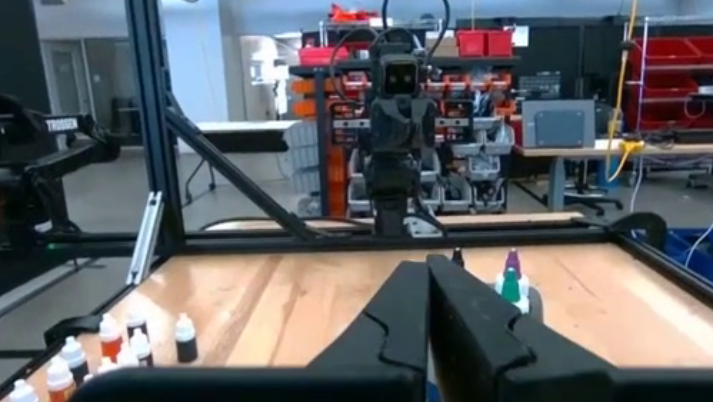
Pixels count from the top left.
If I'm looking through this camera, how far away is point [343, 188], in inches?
Roughly 103 inches from the viewpoint.
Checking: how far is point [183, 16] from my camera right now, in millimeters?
The depth is 4893 millimeters.
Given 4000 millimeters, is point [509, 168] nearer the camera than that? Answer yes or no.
Yes
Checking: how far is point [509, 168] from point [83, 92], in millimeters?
Close to 4577 millimeters.
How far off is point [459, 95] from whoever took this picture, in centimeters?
Point [459, 95] sits about 219 centimeters away.
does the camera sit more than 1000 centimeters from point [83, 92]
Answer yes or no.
No
